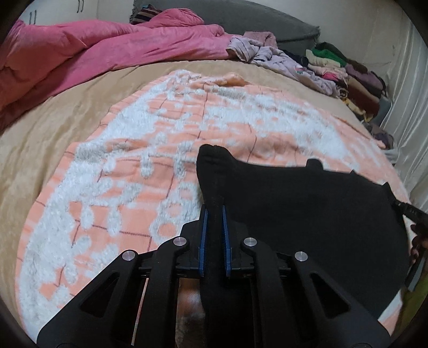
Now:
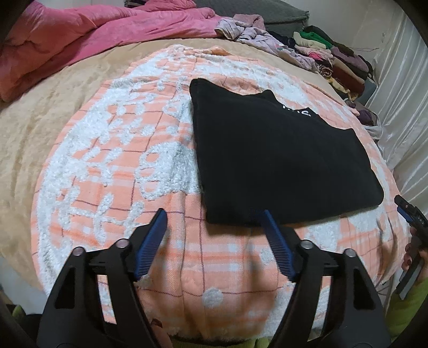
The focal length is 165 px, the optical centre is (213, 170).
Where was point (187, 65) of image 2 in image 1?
[193, 106]
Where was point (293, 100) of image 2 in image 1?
[335, 156]
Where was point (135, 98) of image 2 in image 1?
[107, 191]
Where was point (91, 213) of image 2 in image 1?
out of view
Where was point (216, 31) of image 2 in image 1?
[227, 51]
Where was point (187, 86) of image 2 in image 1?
[193, 163]
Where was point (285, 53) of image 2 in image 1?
[306, 76]
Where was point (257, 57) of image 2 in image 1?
[279, 85]
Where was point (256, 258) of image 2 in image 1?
out of view
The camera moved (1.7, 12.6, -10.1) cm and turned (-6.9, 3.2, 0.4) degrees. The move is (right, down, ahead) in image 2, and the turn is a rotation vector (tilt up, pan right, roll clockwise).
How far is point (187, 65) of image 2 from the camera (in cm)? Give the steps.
Match in image 1: (193, 106)
Lens distortion: too large to triangulate
Depth by eye: about 35.7 cm
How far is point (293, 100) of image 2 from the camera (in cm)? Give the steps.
Match in image 1: (335, 156)
Lens distortion: too large to triangulate
Depth by eye: about 37.8 cm
